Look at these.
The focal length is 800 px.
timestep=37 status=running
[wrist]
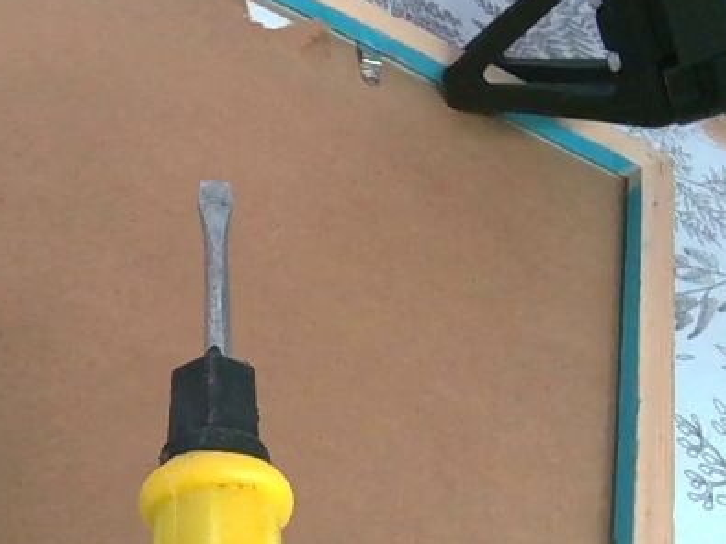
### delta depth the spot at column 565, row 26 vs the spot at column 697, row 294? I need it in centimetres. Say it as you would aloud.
six centimetres

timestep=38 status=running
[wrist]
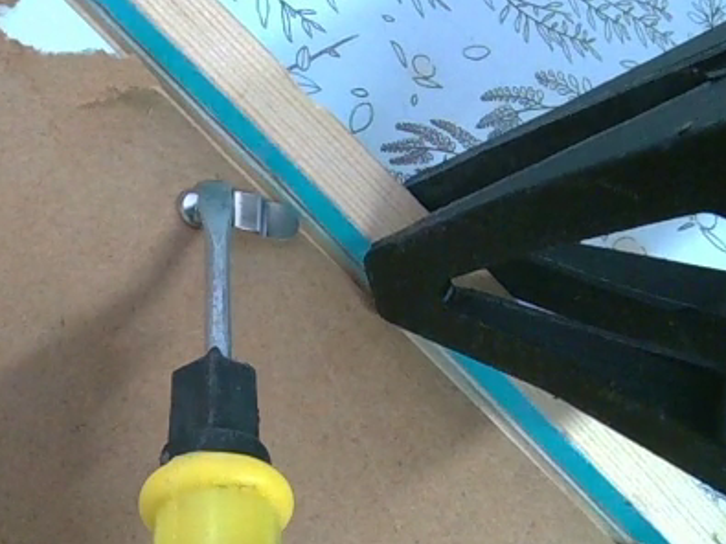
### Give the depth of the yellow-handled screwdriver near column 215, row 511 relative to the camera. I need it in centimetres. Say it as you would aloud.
nine centimetres

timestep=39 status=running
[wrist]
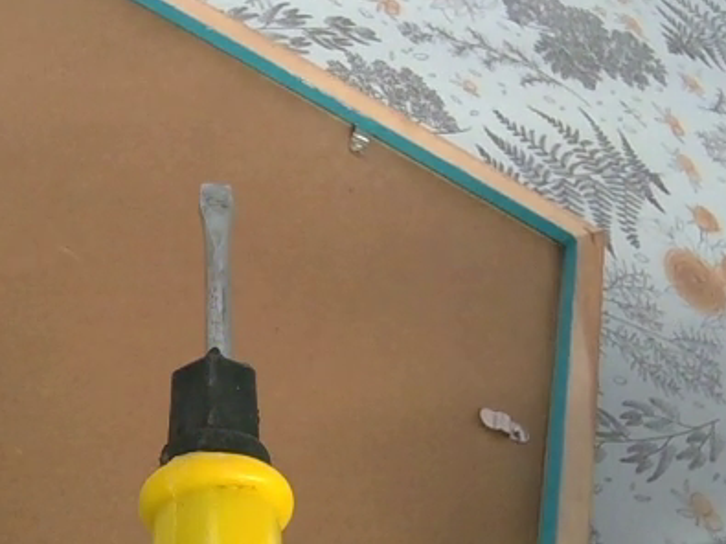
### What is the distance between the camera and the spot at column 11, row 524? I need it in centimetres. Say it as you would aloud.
twenty-one centimetres

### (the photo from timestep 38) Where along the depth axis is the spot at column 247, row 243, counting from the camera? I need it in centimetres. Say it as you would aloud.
fifteen centimetres

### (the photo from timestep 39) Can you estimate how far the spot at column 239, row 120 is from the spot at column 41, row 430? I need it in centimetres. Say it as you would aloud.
seventeen centimetres

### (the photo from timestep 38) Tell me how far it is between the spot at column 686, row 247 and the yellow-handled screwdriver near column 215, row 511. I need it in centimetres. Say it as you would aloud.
sixteen centimetres

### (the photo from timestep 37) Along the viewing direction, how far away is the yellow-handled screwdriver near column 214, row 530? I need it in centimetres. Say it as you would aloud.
nine centimetres

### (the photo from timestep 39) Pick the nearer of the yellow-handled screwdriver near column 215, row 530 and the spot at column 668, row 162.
the yellow-handled screwdriver near column 215, row 530

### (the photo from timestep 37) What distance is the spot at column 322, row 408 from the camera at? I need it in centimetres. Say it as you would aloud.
twenty-three centimetres

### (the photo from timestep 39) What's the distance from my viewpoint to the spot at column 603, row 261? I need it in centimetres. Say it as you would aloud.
forty-two centimetres

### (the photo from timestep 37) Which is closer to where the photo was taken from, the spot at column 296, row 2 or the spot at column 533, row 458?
the spot at column 533, row 458

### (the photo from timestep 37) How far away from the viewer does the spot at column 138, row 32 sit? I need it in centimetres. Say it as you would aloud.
twenty-eight centimetres

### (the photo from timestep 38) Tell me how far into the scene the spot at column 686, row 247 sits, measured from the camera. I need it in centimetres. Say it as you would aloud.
twenty-two centimetres

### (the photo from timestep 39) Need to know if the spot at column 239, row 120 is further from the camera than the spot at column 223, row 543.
yep

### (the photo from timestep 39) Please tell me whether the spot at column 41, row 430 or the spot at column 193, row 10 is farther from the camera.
the spot at column 193, row 10

